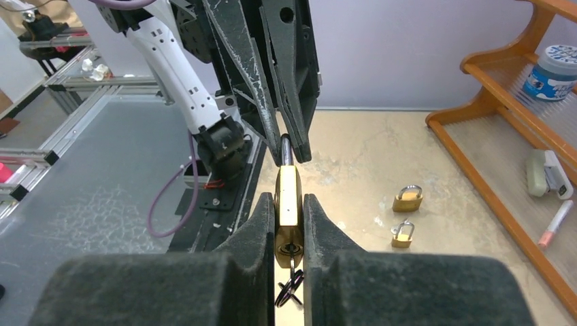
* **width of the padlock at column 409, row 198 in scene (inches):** 1.9
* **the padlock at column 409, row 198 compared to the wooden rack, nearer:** padlock
